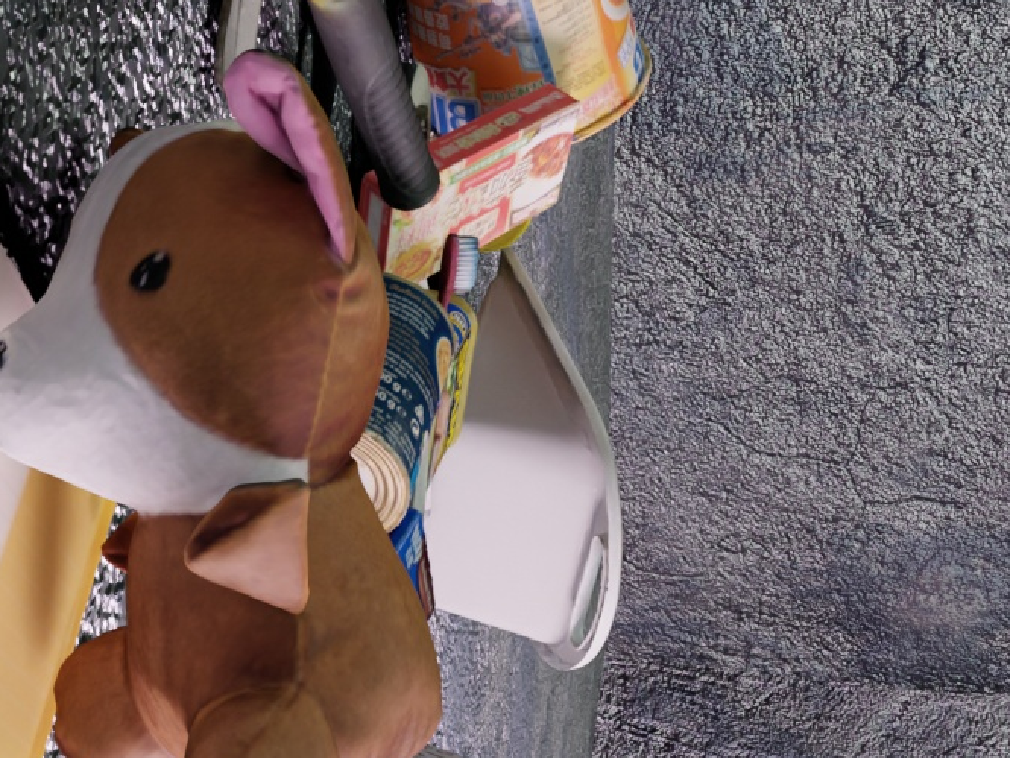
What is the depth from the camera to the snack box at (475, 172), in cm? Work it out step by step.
Edges: (365, 222), (579, 111)
Real span parallel to the image plane ≈ 13.5 cm
Span in the image = √((579 − 365)² + (222 − 111)²) = 241 px
Focal length ≈ 1390 px
Distance from the camera = focal length × real span ÷ span in the image = 1390 × 13.5 ÷ 241 = 77.9 cm
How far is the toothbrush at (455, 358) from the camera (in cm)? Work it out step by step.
Edges: (455, 235), (425, 509)
Real span parallel to the image plane ≈ 14.0 cm
Span in the image = √((455 − 425)² + (509 − 235)²) = 276 px
Distance from the camera = focal length × real span ÷ span in the image = 1390 × 14.0 ÷ 276 = 70.5 cm
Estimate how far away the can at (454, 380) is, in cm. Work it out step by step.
Edges: (445, 302), (433, 482)
Real span parallel to the image plane ≈ 10.0 cm
Span in the image = √((445 − 433)² + (482 − 302)²) = 180 px
Distance from the camera = focal length × real span ÷ span in the image = 1390 × 10.0 ÷ 180 = 77.2 cm
